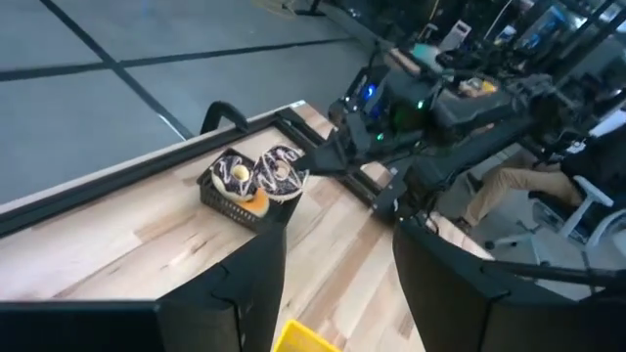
How far is the spot at column 340, row 157 from the spot at column 344, row 295 (m)? Return JSON.
=> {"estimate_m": 0.24}
How far is the spot at column 123, row 20 from the spot at column 216, row 66 (m)? Return JSON.
=> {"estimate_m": 0.77}
How far is the spot at column 433, row 288 from the spot at column 135, row 51 (m)? Return JSON.
=> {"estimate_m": 2.71}
If you measured from the camera, would the spot at column 433, row 288 or the spot at column 123, row 20 be closer? Return JSON.
=> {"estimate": "spot at column 433, row 288"}
Depth-wise, which is further back, the spot at column 135, row 51 or the spot at column 340, row 157? Return JSON.
=> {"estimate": "spot at column 135, row 51"}
Tell me the distance between the camera and the spot at column 216, row 66. Measure in m. Return JSON.
=> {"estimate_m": 2.61}
From where this photo was taken, how far away is the spot at column 344, row 295 (m)? Return JSON.
=> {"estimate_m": 0.53}
Checking: how far is the spot at column 115, row 36 from my camera right now (m)? Return JSON.
=> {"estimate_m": 2.26}
